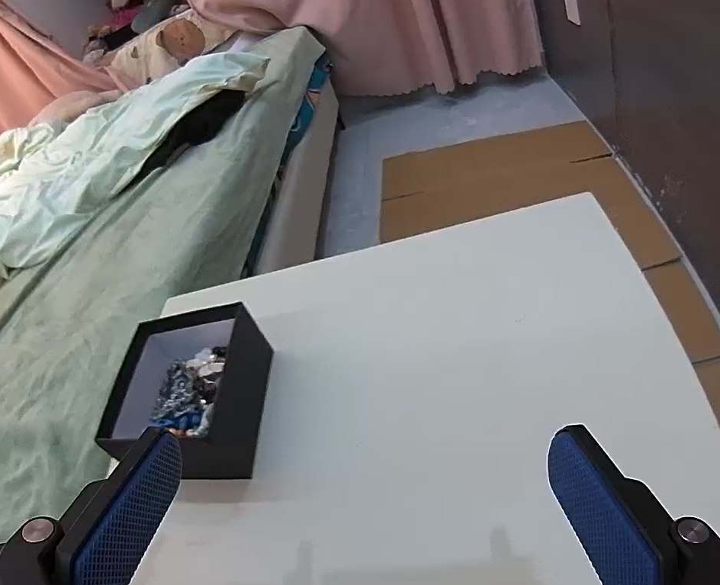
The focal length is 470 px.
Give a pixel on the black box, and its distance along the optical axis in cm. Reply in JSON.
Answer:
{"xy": [234, 409], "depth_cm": 29.0}

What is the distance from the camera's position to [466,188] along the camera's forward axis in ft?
3.939

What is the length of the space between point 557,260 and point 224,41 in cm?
167.8

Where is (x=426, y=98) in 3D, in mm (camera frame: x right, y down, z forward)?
(259, -755, 1709)

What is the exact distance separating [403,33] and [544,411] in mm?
1562

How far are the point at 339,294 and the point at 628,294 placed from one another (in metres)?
0.229

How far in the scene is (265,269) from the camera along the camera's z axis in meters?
0.767

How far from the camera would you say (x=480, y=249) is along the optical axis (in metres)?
0.375

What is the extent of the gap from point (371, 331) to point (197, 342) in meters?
0.142

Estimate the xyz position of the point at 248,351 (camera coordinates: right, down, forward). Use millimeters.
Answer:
(-80, 42, 327)

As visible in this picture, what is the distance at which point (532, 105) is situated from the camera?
4.682 ft

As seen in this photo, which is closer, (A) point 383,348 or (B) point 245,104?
(A) point 383,348

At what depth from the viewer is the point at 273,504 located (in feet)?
0.892

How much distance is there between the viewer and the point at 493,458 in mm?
250

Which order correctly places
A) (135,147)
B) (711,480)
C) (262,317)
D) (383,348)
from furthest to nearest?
(135,147), (262,317), (383,348), (711,480)

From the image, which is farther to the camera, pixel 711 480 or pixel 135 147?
pixel 135 147

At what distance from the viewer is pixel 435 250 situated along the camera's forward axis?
1.286ft

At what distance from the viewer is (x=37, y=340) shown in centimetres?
51.4
